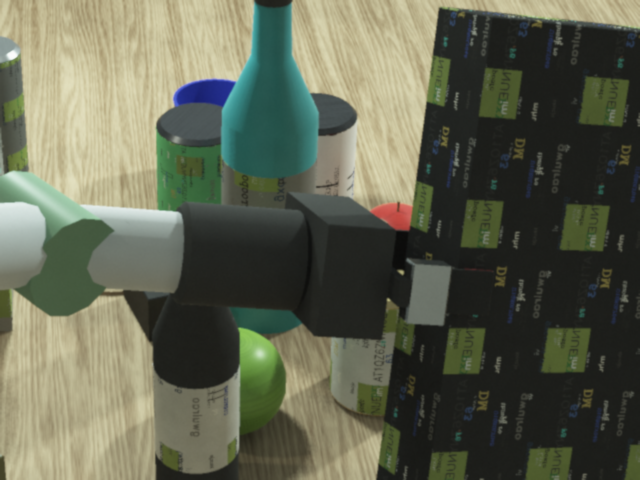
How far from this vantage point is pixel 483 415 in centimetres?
87.5

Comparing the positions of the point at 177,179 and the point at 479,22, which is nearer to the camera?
the point at 479,22

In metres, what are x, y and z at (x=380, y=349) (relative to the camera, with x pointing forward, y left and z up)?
(1.232, -0.045, -0.082)

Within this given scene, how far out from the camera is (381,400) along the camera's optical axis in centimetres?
125.9

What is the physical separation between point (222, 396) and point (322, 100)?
1.387 ft

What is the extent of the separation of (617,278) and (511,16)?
0.157 meters

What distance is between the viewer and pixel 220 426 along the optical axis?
1135 millimetres

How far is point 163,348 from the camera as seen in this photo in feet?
3.620

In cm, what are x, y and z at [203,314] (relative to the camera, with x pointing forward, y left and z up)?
(109.0, 7.7, -4.9)

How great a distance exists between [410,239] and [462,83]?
95mm

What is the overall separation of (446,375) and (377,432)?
407mm

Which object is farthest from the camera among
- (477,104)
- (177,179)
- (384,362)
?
(177,179)

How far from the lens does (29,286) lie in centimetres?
80.5

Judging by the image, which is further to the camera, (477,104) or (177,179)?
(177,179)

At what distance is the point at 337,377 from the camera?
1269 mm

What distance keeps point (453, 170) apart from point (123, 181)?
2.438ft

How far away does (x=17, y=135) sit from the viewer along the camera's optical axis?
4.964ft

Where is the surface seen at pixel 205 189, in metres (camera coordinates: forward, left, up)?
(1.425, 0.099, 0.044)

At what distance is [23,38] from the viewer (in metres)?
1.794

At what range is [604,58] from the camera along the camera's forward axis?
2.820ft

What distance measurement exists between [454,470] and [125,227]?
217mm

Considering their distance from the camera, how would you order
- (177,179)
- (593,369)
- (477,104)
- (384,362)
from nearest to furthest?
(477,104) < (593,369) < (384,362) < (177,179)

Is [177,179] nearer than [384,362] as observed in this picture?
No
